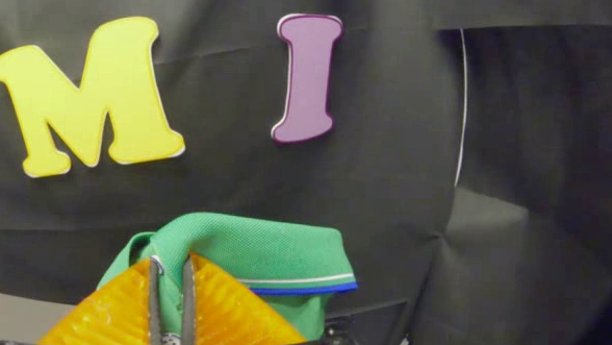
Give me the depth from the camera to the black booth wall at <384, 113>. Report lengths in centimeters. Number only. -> 70.0
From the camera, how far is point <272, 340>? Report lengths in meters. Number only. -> 0.092
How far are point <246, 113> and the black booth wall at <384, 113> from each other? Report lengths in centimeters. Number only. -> 29.8
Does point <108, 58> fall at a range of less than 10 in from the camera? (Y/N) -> N
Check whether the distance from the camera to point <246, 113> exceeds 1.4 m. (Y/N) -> N
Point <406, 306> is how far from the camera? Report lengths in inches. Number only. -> 34.3
